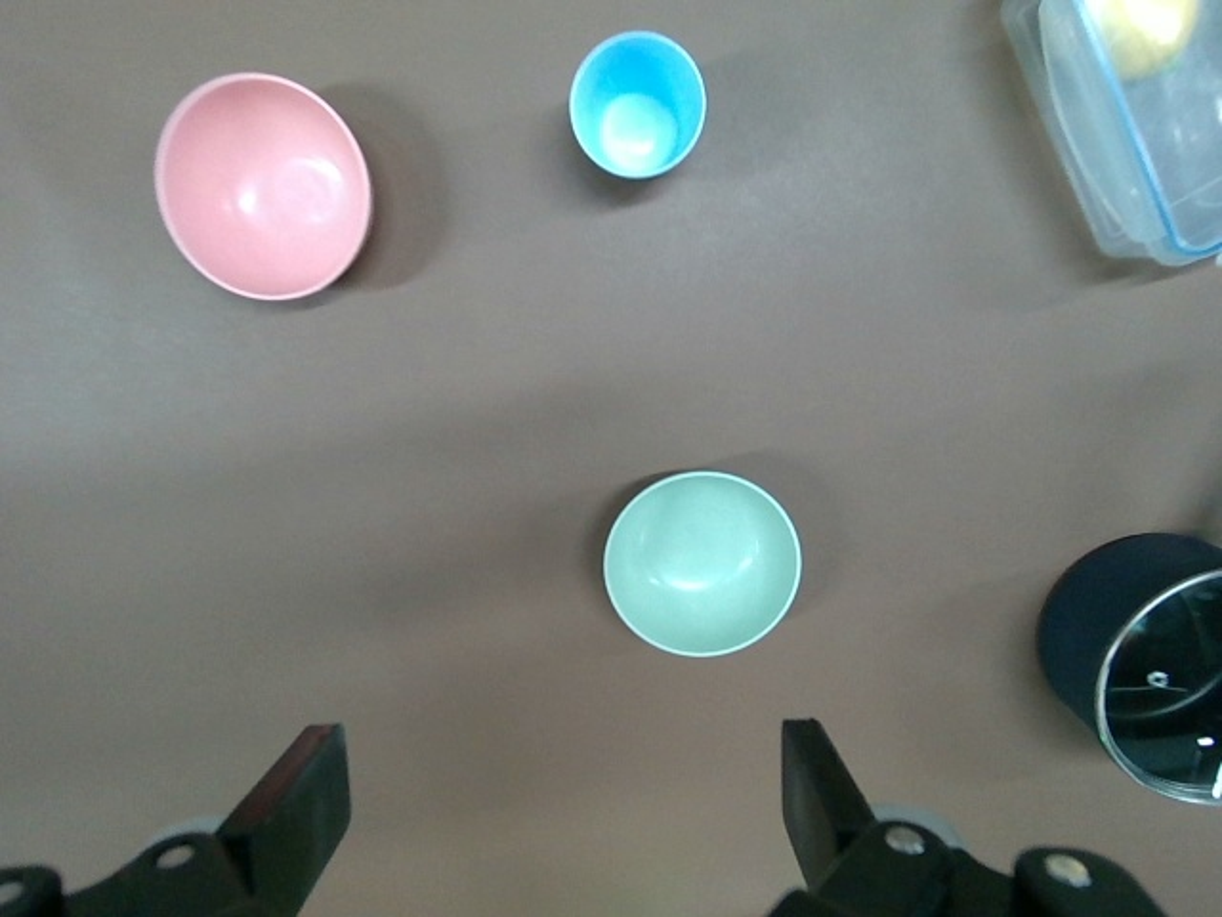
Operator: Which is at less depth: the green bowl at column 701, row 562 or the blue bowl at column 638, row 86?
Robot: The blue bowl
